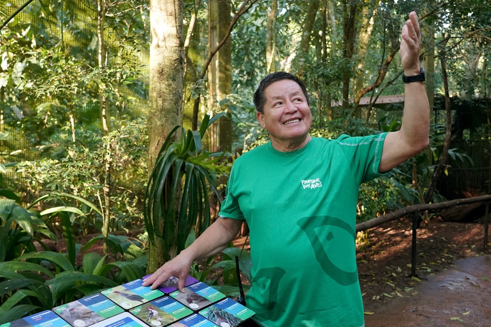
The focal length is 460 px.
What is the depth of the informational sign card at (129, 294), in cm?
138.8
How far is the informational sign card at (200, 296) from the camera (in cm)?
142.4
